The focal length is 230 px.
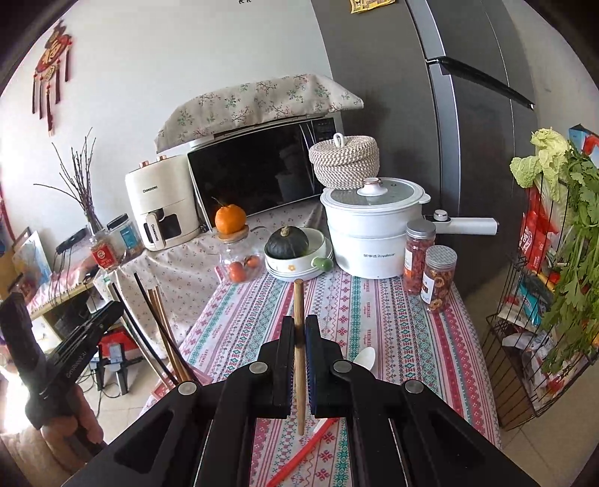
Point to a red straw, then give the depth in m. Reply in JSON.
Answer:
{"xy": [303, 450], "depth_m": 0.231}

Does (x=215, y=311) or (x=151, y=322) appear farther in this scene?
(x=151, y=322)

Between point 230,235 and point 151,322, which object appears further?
point 151,322

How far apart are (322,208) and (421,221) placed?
0.429m

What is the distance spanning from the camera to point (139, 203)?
1.930 ft

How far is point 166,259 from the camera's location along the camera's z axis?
2.239 feet

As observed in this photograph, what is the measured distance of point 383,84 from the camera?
0.528 m

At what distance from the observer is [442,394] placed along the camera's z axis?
0.819 feet

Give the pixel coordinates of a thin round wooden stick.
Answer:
(298, 318)

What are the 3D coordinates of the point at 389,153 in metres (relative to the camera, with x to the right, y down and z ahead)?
(0.300, -0.372, 0.675)

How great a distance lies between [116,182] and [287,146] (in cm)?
75.0

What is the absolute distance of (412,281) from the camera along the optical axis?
0.424 meters

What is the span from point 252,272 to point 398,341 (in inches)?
16.43

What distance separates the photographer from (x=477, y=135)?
40.7 cm

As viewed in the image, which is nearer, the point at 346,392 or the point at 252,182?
the point at 346,392

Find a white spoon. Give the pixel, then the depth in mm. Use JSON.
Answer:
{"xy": [365, 358], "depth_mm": 332}

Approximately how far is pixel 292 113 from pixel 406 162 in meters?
0.376

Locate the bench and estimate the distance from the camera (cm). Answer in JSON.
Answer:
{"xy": [374, 318], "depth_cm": 41.3}

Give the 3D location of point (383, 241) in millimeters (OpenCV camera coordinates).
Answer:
(160, -42, 429)

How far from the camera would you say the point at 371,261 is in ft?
1.514

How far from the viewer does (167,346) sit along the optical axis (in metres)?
0.270
